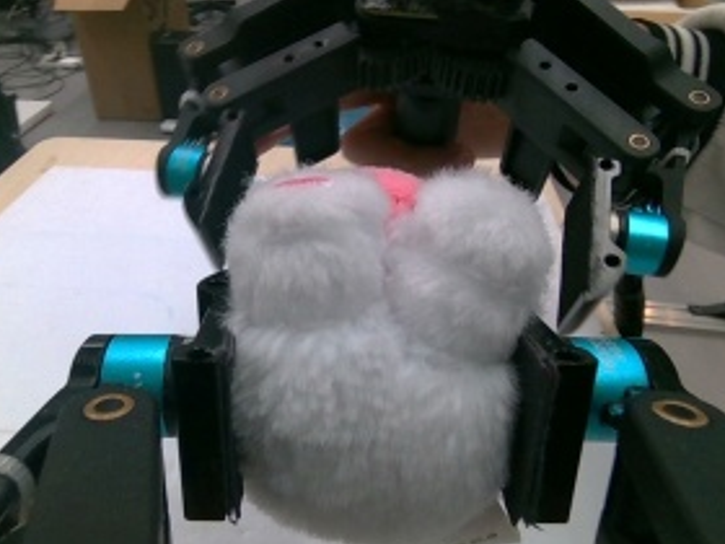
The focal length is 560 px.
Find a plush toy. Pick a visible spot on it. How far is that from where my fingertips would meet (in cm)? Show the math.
Where the fingertips would meet: pixel (354, 315), depth ≈ 11.2 cm
Plush toy: pixel (389, 265), depth ≈ 8.1 cm
Forward = object depth − fingertip depth = 8.1 − 11.2 = -3.1 cm
Right of the fingertips ≈ 0.2 cm
Down from the fingertips ≈ -0.9 cm
Total distance = √(forward² + right² + down²) = √((-3.1)² + 0.2² + (-0.9)²) = 3.2 cm
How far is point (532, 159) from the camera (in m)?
0.171
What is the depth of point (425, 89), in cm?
17.5
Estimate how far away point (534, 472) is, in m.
0.079
